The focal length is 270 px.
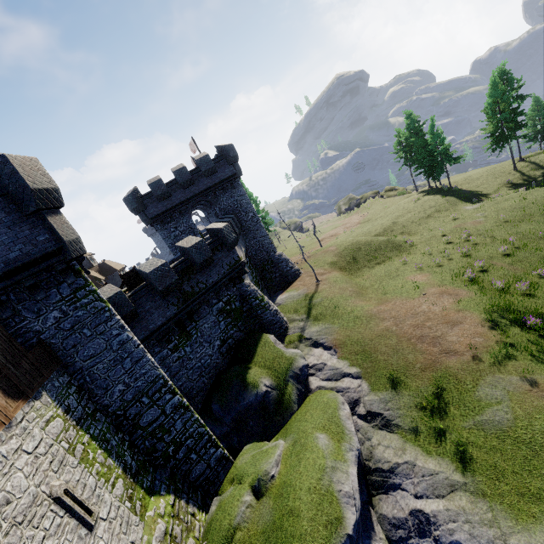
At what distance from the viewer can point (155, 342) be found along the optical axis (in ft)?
55.1

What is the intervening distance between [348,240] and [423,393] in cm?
2240

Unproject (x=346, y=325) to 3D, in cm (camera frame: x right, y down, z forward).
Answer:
(532, 386, 1947)

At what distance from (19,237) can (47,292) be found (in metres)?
2.01

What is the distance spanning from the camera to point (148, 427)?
37.2 feet

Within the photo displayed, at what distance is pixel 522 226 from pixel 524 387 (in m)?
19.3

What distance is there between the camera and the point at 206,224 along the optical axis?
7069cm

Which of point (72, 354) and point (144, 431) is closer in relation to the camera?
point (72, 354)

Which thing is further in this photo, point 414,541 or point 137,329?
point 137,329

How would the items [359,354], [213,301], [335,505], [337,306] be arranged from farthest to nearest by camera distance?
[337,306], [213,301], [359,354], [335,505]

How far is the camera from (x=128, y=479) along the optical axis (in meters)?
9.53

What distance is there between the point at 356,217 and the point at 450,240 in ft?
104

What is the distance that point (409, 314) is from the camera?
17766 mm

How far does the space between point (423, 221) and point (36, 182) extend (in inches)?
1413

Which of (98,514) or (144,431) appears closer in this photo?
(98,514)

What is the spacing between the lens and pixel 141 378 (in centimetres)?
1135

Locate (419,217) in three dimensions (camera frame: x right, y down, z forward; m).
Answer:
(18.74, -6.97, 34.56)

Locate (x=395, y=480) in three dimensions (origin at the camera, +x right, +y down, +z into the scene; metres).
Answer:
(5.10, 8.61, 11.23)

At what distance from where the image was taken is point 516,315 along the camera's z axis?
14023 mm

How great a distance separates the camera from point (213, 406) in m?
17.4

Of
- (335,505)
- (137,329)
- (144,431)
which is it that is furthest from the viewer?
(137,329)

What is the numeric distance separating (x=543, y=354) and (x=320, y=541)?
1194 centimetres

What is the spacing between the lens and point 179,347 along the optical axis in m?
17.8
